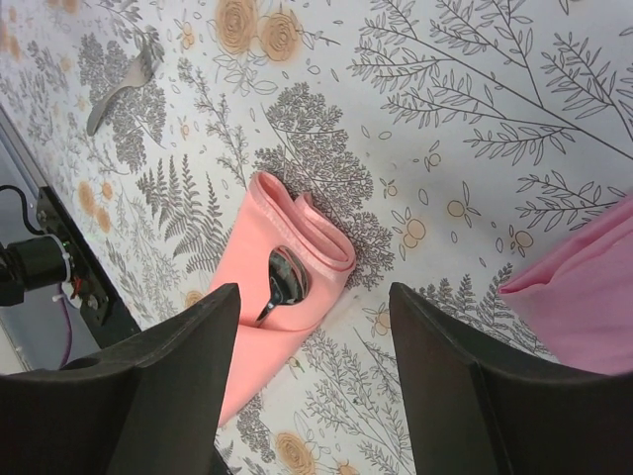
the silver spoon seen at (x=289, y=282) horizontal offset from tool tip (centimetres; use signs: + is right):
-1.7
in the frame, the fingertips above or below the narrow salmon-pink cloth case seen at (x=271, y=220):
below
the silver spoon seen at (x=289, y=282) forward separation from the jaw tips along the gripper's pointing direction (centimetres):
6.0
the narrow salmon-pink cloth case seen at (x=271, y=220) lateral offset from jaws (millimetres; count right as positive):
-27
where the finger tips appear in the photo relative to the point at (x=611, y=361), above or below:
above
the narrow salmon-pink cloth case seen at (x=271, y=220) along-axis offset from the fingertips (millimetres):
81
